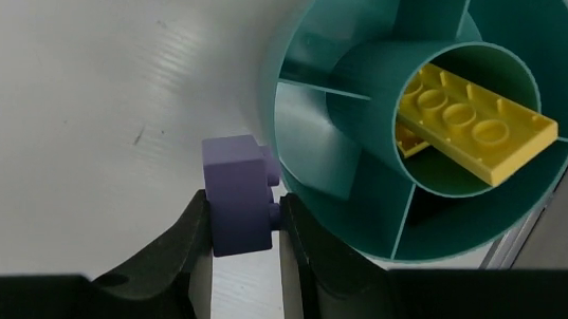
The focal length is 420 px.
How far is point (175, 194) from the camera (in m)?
0.28
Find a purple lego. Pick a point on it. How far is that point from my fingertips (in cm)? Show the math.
Where the fingertips would meet: at (247, 198), depth ≈ 14.9 cm
Purple lego: at (241, 169), depth ≈ 12.9 cm
Forward = object depth - fingertip depth = 12.9 - 14.9 = -2.0 cm
Right of the fingertips ≈ -0.1 cm
Down from the fingertips ≈ -1.2 cm
Total distance = √(forward² + right² + down²) = √((-2.0)² + (-0.1)² + (-1.2)²) = 2.3 cm
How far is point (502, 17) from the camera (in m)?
0.22
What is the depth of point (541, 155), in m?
0.20
